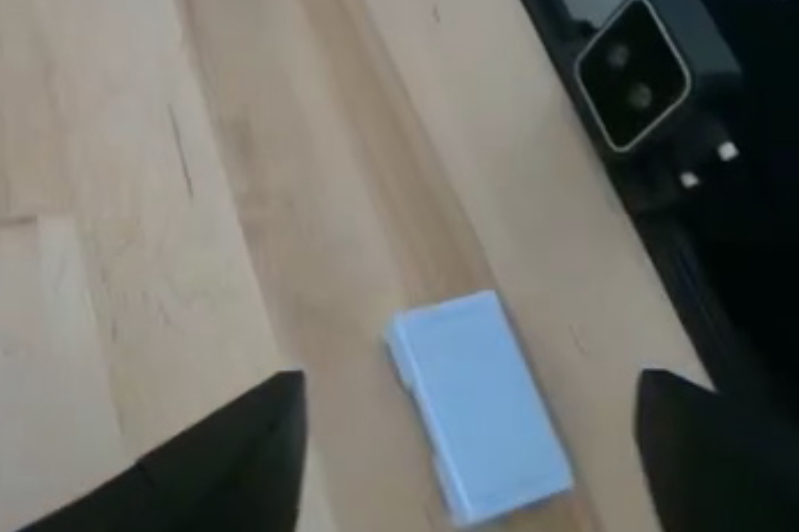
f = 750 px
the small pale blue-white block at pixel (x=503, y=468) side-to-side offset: right: 1.5cm
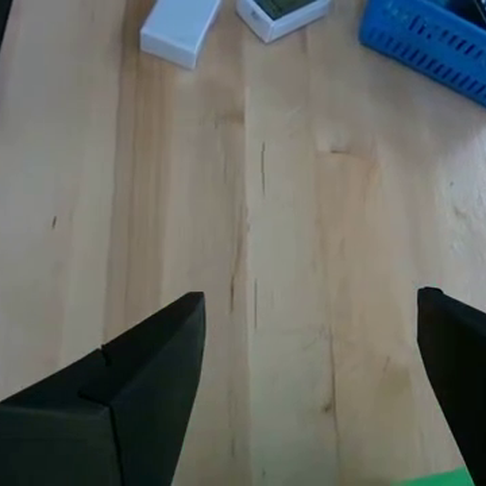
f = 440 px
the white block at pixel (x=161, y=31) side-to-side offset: left: 8.2cm
